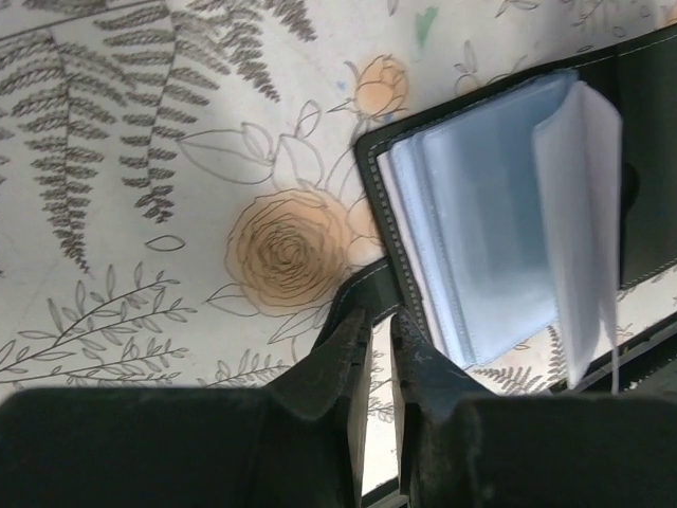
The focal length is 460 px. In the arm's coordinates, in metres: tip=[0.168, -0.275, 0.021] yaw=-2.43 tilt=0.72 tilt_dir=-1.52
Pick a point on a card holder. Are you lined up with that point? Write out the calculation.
Card holder: pixel (665, 76)
Where the gripper would land if lowered straight down: (363, 302)
Gap right in the image ≈ 0.113 m
Gap up in the image ≈ 0.077 m
Image right, in the arm's axes = (cos(yaw), sin(yaw)) = (cos(-2.43), sin(-2.43)) = (-0.757, -0.653)
Image up, in the arm's axes = (-sin(yaw), cos(yaw)) = (0.653, -0.757)
Move = gap right * image right + gap up * image up = 0.113 * (-0.757, -0.653) + 0.077 * (0.653, -0.757) = (-0.035, -0.132) m
Target = tip + move = (0.168, -0.275) + (-0.035, -0.132) = (0.133, -0.407) m
Distance to move = sqrt((-0.035)^2 + (-0.132)^2) = 0.137 m
Lined up (within 0.02 m)? 0.137 >= 0.02, so no
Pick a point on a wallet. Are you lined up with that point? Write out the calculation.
Wallet: pixel (544, 184)
Where the gripper would land if lowered straight down: (363, 302)
Gap right in the image ≈ 0.059 m
Gap up in the image ≈ 0.041 m
Image right, in the arm's axes = (cos(yaw), sin(yaw)) = (cos(-2.43), sin(-2.43)) = (-0.757, -0.653)
Image up, in the arm's axes = (-sin(yaw), cos(yaw)) = (0.653, -0.757)
Move = gap right * image right + gap up * image up = 0.059 * (-0.757, -0.653) + 0.041 * (0.653, -0.757) = (-0.018, -0.070) m
Target = tip + move = (0.168, -0.275) + (-0.018, -0.070) = (0.150, -0.345) m
Distance to move = sqrt((-0.018)^2 + (-0.070)^2) = 0.072 m
Lined up (within 0.02 m)? 0.072 >= 0.02, so no
